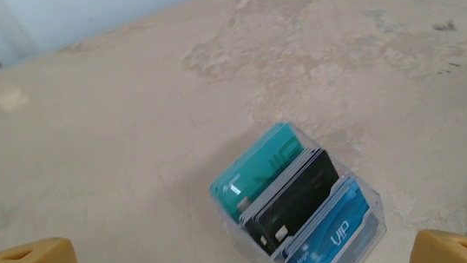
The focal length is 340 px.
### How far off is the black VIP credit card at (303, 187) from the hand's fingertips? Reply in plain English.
Distance from the fingertips to the black VIP credit card at (303, 187): 193 mm.

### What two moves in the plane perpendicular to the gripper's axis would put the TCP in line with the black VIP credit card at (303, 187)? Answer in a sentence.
It's 52 mm to the right and 96 mm down in the gripper's frame.

